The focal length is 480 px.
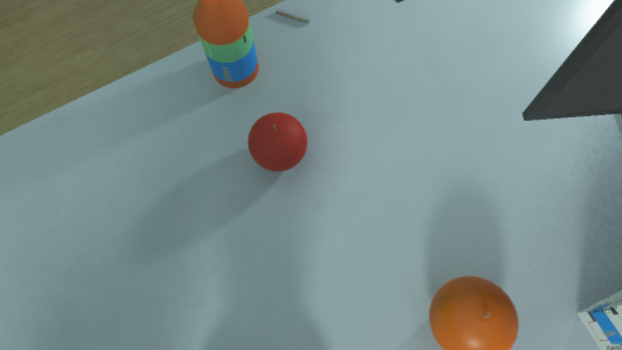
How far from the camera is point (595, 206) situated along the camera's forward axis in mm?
522

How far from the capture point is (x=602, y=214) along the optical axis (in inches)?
20.43

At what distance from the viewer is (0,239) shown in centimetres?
52.3

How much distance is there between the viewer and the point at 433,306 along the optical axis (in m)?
0.45

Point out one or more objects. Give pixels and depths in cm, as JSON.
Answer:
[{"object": "bottle", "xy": [225, 31], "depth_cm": 48.8}]

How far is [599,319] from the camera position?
0.45 m

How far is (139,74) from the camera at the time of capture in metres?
0.60

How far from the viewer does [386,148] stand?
0.55 metres
